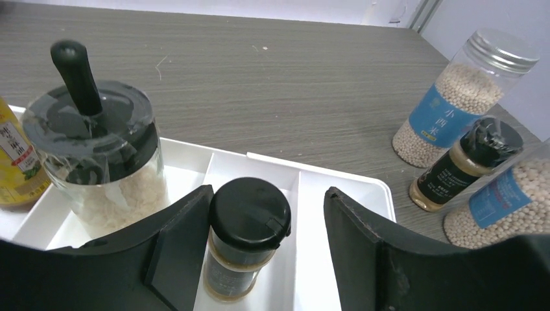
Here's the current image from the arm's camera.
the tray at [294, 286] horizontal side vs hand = right
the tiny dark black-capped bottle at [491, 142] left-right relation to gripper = right
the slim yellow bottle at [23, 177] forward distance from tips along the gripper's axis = 3.3 centimeters
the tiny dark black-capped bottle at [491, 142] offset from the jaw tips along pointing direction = 7.3 centimeters
